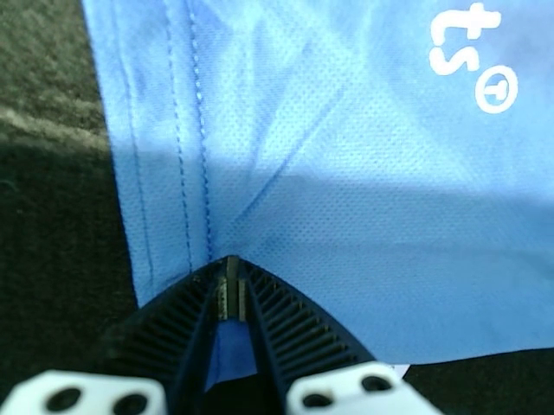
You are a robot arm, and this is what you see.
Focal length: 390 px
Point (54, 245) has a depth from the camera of 12.4 centimetres.
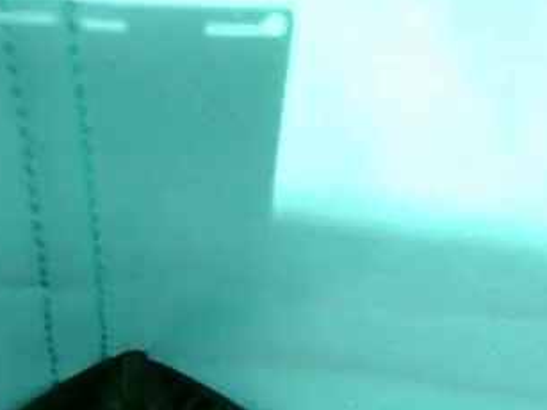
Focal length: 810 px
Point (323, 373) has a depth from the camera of 13.8 centimetres.
